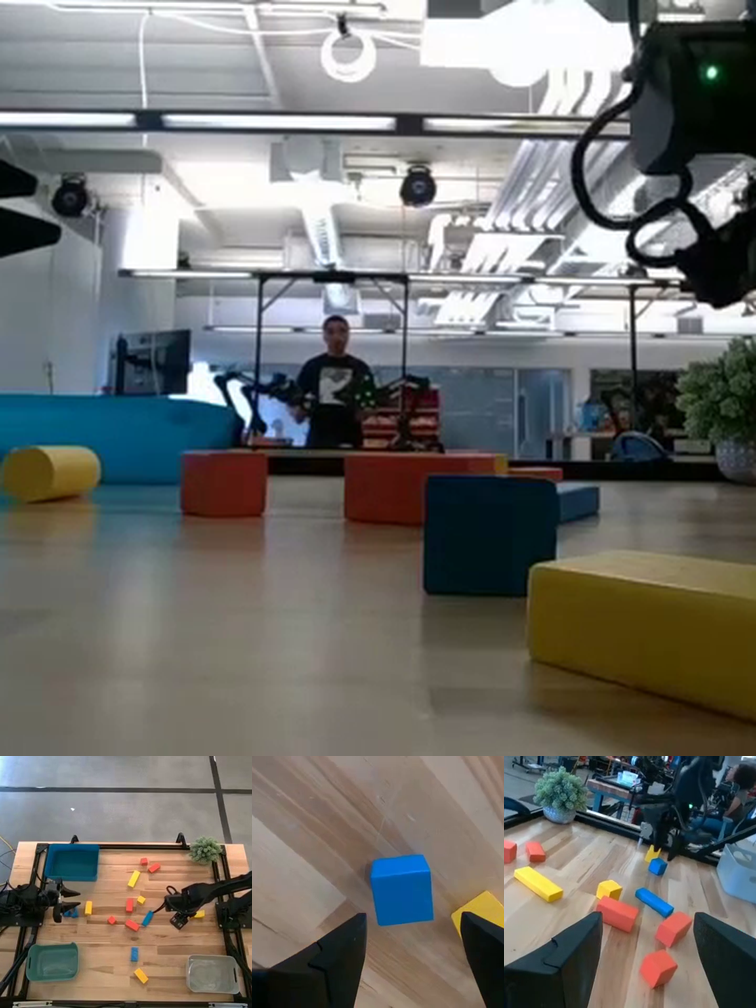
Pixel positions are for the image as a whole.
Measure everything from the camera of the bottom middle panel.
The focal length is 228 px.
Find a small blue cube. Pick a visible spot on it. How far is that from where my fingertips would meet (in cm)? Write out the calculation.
Where the fingertips would meet: pixel (416, 921), depth ≈ 10.9 cm
Small blue cube: pixel (402, 889), depth ≈ 11.6 cm
Forward = object depth − fingertip depth = 11.6 − 10.9 = 0.7 cm
Right of the fingertips ≈ -0.7 cm
Down from the fingertips ≈ -1.5 cm
Distance = √(forward² + right² + down²) = √(0.7² + (-0.7)² + (-1.5)²) = 1.8 cm
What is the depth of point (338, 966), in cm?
6.8
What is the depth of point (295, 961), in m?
0.063
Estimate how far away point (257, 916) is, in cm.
15.5
